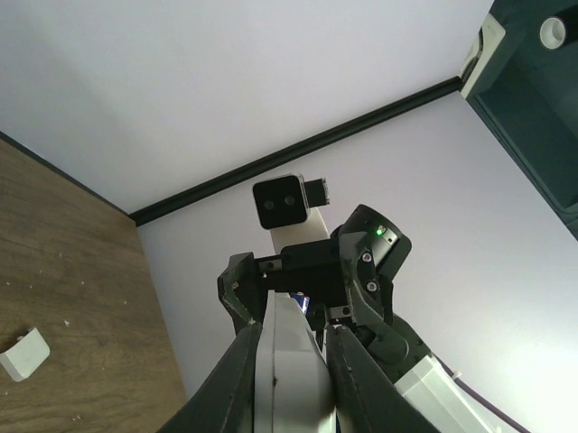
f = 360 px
**Is the gap between the camera and pixel (107,249) smaller than 900mm?**
yes

**What's the distance to pixel (321,121) from the camera position? Measure in mm.**
891mm

**Report the point-to-point distance between pixel (125,170) and pixel (321,121). Measure in mm.**
474mm

